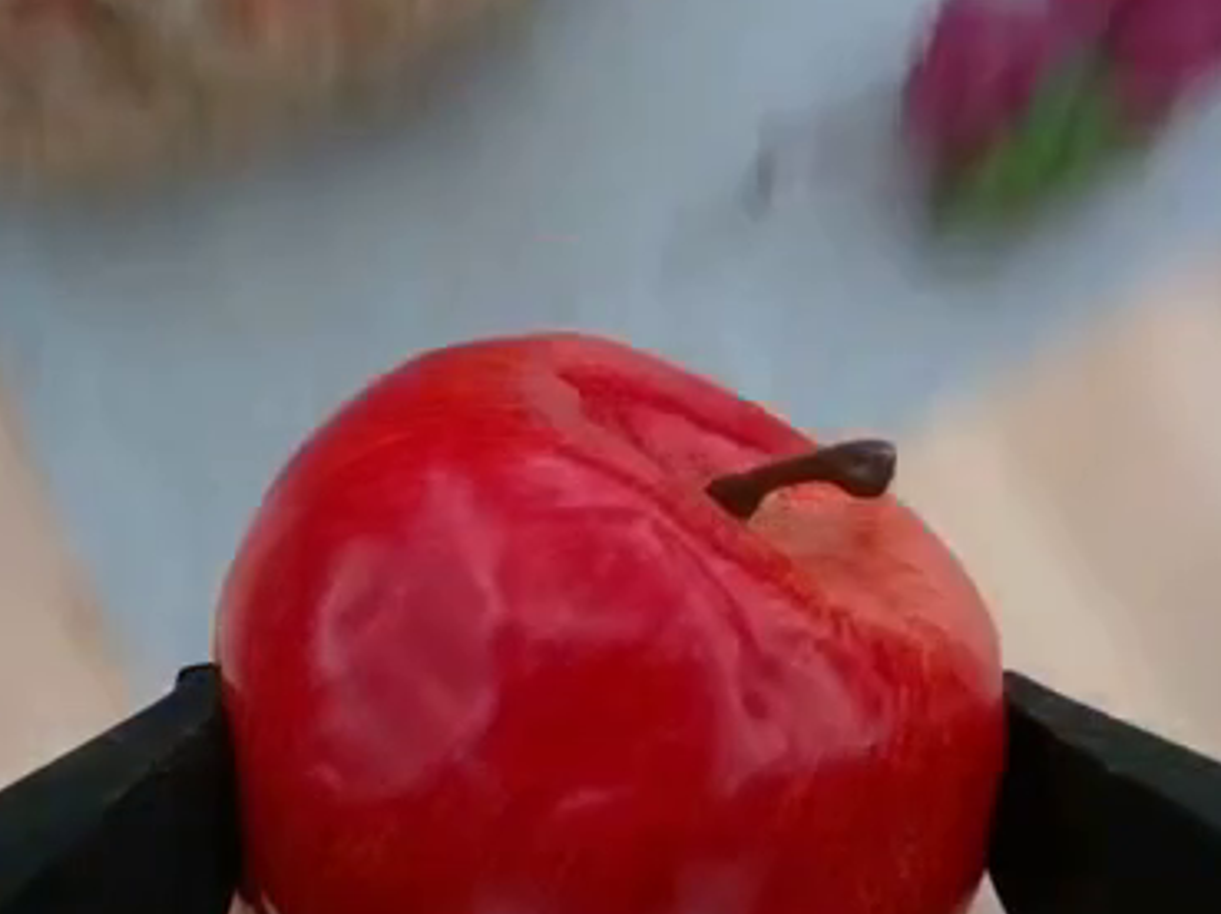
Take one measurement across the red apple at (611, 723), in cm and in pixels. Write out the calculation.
True size ≈ 6.7 cm
Edge pixels: (233, 723), (1004, 723)
Size in the image = 1004 − 233 = 771 px
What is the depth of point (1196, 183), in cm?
27.5
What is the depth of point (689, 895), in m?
0.079
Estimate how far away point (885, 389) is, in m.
0.269
